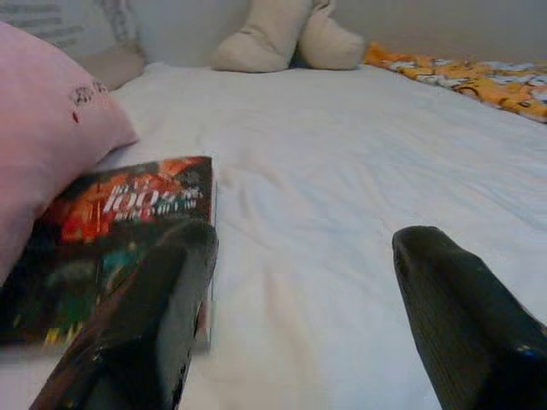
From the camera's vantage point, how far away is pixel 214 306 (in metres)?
0.216

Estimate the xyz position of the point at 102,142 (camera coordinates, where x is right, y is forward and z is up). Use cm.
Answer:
(-17.8, 35.8, 6.6)

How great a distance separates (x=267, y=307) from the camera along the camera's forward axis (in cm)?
21.8

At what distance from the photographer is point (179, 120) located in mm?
582

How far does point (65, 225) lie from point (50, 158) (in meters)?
0.053

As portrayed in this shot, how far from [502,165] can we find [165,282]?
18.78 inches

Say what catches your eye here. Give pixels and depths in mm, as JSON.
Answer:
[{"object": "book", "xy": [120, 231], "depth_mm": 263}]

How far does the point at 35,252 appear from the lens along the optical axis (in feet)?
0.808

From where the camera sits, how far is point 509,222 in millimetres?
309

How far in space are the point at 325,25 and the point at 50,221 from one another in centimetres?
106.2

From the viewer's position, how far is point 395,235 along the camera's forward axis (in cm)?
10.4

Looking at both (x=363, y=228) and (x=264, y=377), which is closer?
(x=264, y=377)

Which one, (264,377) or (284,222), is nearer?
(264,377)

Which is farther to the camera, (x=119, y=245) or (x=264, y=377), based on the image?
(x=119, y=245)

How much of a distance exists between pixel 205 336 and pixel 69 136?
0.210 metres

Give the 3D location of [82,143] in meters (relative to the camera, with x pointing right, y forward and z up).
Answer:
(-0.173, 0.311, 0.055)

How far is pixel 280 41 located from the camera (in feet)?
3.550

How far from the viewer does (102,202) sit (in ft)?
0.983
